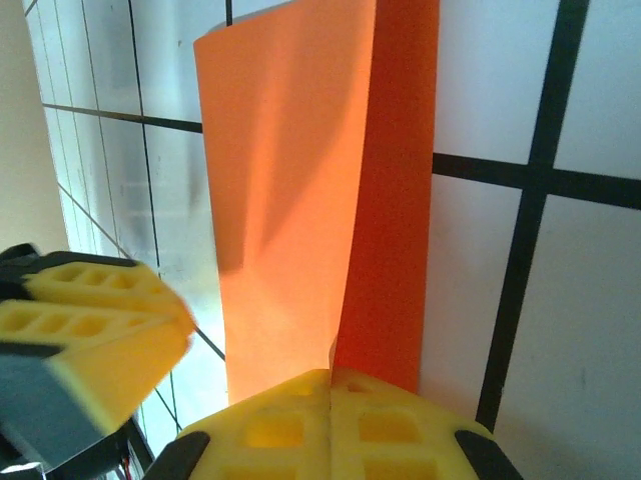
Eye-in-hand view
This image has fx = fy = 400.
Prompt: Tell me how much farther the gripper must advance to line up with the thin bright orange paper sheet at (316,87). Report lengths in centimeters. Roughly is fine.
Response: 3

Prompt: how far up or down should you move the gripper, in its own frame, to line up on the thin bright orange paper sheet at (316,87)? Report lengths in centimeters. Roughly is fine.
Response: up by 6

